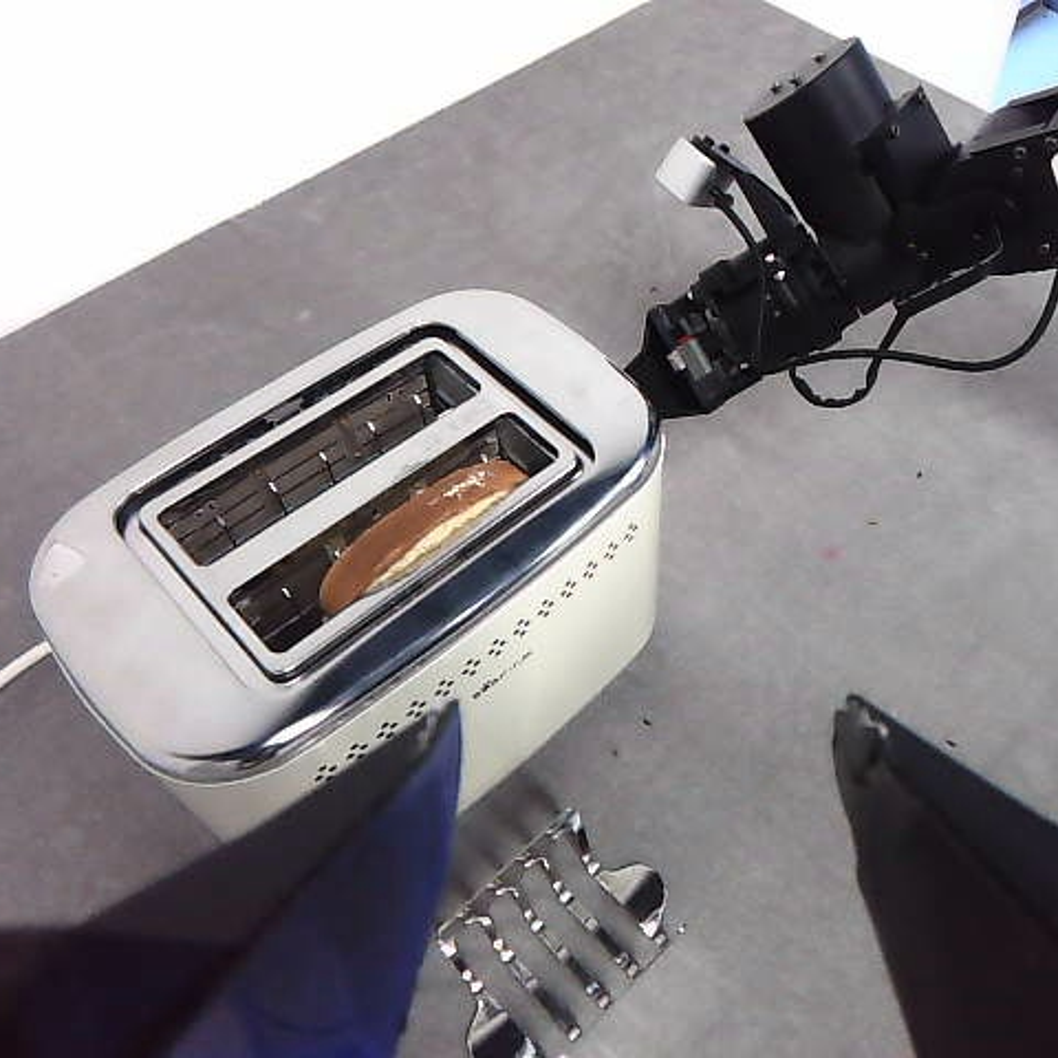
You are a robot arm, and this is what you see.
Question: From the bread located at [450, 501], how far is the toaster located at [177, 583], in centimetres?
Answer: 10.8 cm

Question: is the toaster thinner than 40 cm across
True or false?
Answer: true

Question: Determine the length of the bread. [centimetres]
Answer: 10.0 cm

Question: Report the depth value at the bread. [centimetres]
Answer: 41.5 cm

